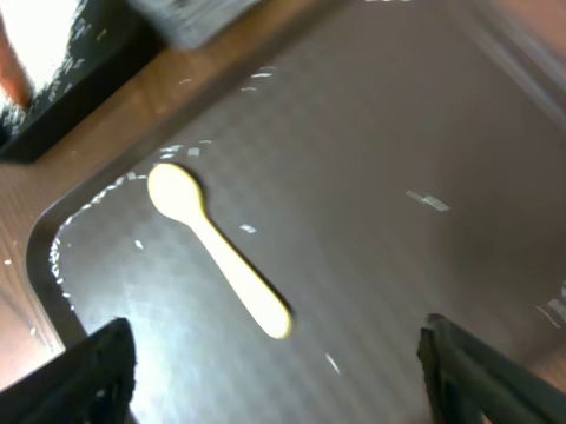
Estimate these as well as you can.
Depth to the spot at <416, 73>, please. Give it in centimetres. Roughly is fine.
~29 cm
How far off is the spot at <301, 313> from whoever took this picture, in centimetres? Roughly is fine.
~28 cm
Depth to the spot at <293, 337>, please. Give it in centimetres. Roughly is fine.
~28 cm
How far does the spot at <293, 337> sit from the spot at <428, 193>, in centimetres? Roughly is fine.
~14 cm
What's the z-distance of the spot at <353, 227> from the camera, in centimetres? Roughly is fine.
~28 cm
From where this photo was taken, how far away is the spot at <428, 193>, in centimetres? Roughly is fine.
~28 cm
Can you tell how far the spot at <28, 287> is from the camera, in centimetres? Roughly is fine.
~32 cm
Determine the distance from the spot at <416, 73> to the spot at <155, 185>. Give it in centimetres. Roughly is fine.
~22 cm
